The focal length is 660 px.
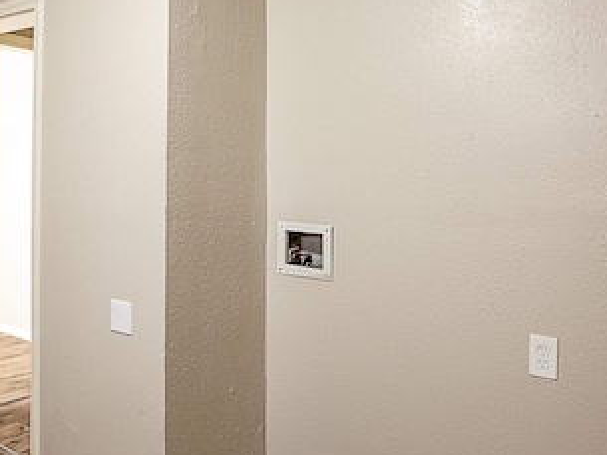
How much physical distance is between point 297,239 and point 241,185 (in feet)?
1.04

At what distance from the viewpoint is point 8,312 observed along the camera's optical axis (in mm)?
5608

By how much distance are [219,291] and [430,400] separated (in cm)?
87

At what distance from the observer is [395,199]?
2.38 meters

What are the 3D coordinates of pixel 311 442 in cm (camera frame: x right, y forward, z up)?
(2, 268, -85)

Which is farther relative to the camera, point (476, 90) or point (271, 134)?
point (271, 134)

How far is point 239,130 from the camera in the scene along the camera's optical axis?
2.61 meters

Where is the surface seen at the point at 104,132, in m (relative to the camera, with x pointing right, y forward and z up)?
(-0.79, 2.52, 0.38)

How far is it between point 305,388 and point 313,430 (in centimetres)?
16

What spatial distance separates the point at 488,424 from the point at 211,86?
60.5 inches

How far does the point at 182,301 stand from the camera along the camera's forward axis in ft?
7.93

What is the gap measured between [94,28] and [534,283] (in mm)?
1879

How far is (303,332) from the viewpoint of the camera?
267 cm

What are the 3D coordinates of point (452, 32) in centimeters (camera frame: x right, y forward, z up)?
(50, 221, 67)

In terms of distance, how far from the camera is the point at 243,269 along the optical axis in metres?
2.66

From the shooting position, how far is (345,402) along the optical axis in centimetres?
257

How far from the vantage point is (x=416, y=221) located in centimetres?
234

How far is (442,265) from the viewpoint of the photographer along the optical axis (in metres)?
2.29

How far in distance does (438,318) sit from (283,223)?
29.2 inches

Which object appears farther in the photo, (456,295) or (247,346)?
(247,346)
